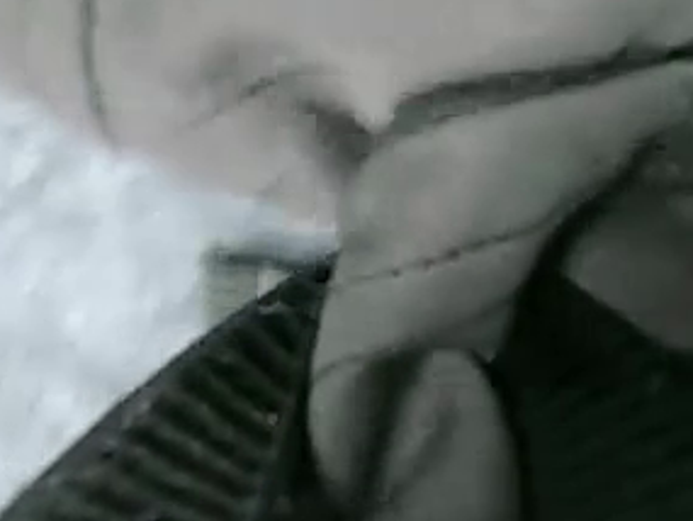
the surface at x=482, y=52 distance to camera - 4 in.
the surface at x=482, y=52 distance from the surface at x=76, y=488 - 2 in.
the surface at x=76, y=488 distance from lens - 4 in.
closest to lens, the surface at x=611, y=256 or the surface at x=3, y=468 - The surface at x=611, y=256.
